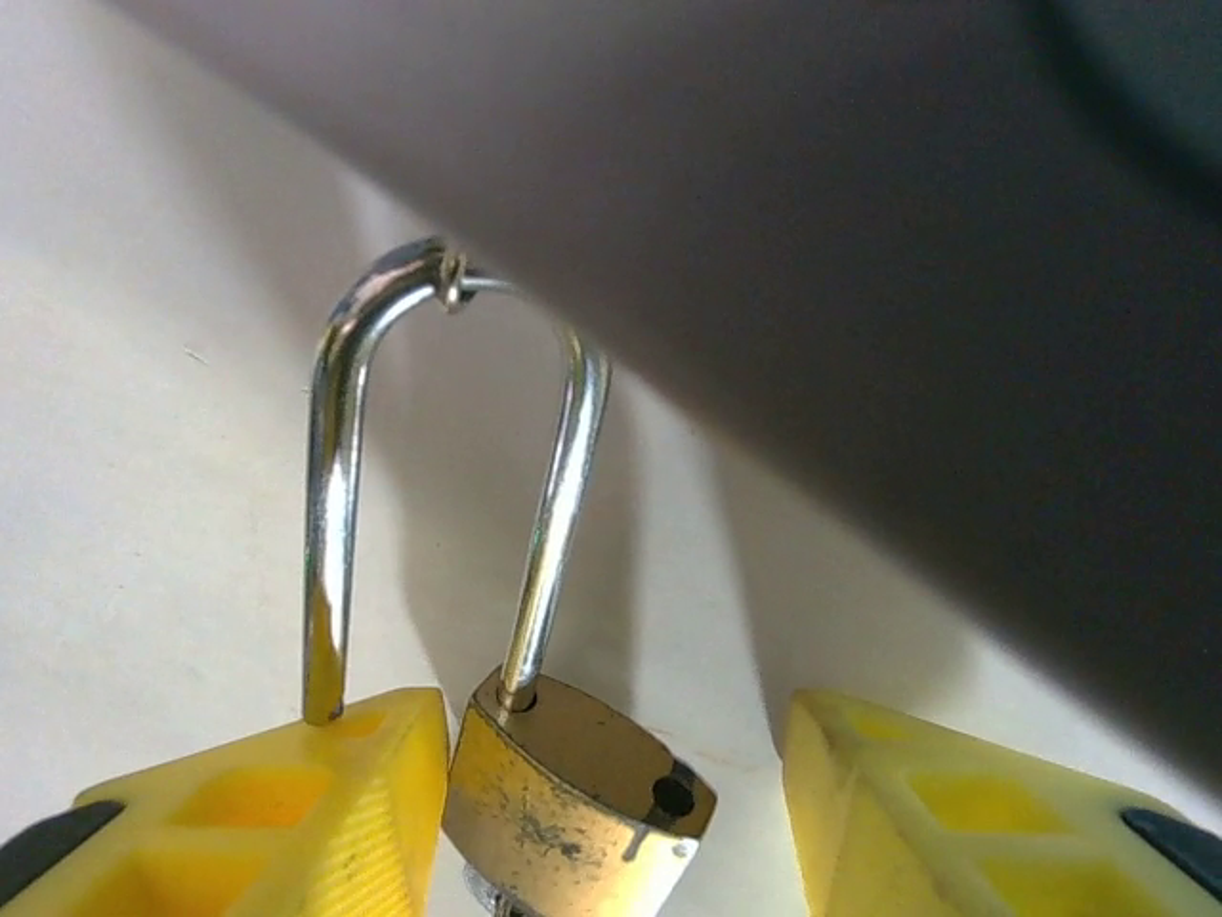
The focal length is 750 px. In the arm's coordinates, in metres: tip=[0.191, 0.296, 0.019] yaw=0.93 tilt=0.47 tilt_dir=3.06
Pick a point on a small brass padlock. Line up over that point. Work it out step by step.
Small brass padlock: pixel (573, 793)
Spot straight below the gripper: (617, 727)
Offset right in the picture ≈ -0.001 m
Offset up in the picture ≈ -0.002 m
Picture right, in the arm's axes = (cos(yaw), sin(yaw)) = (cos(0.93), sin(0.93)) = (0.598, 0.802)
Picture up, in the arm's axes = (-sin(yaw), cos(yaw)) = (-0.802, 0.598)
Move = offset right × picture right + offset up × picture up = -0.001 × (0.598, 0.802) + (-0.002) × (-0.802, 0.598) = (0.001, -0.002) m
Target = tip + move = (0.191, 0.296) + (0.001, -0.002) = (0.192, 0.294) m
Distance to move = √(0.001² + (-0.002)²) = 0.002 m
Lined up before the move (within 0.02 m)? 0.002 < 0.02, so yes
